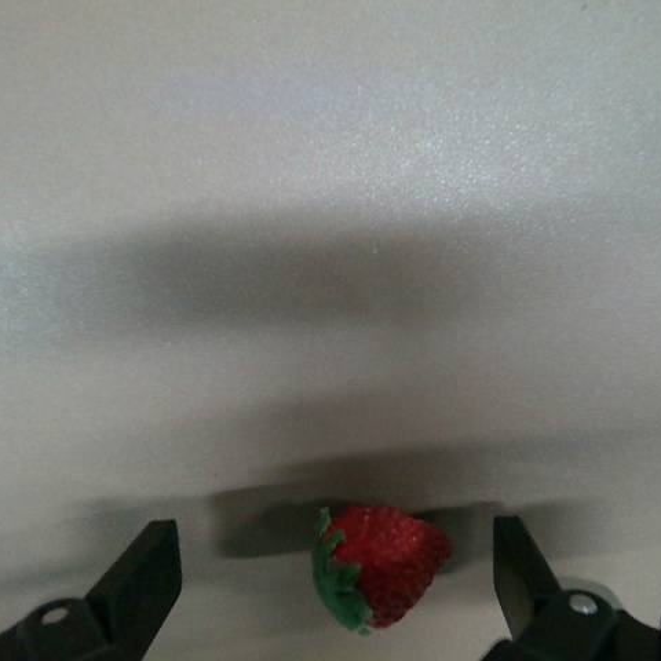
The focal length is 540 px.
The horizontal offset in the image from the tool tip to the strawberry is 12 millimeters right.
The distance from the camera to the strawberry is 132 millimeters.
